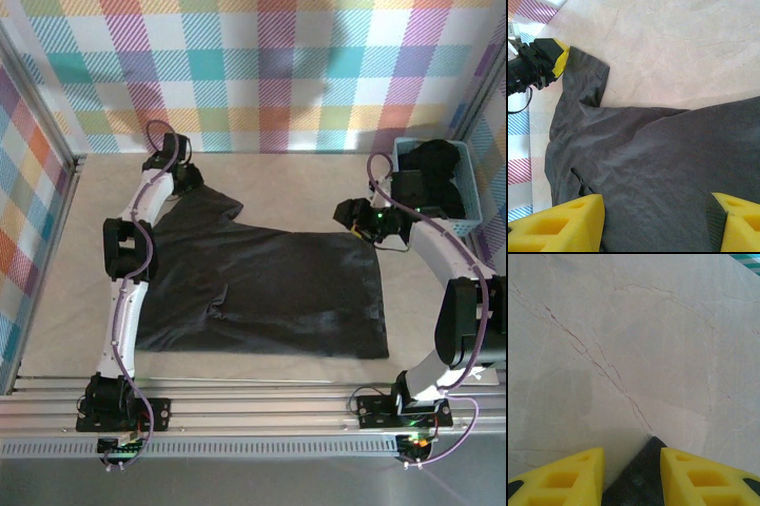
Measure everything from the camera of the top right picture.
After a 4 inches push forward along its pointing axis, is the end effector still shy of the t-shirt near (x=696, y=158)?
yes
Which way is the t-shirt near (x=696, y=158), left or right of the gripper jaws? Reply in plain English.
With respect to the fingers, the t-shirt near (x=696, y=158) is located on the right.
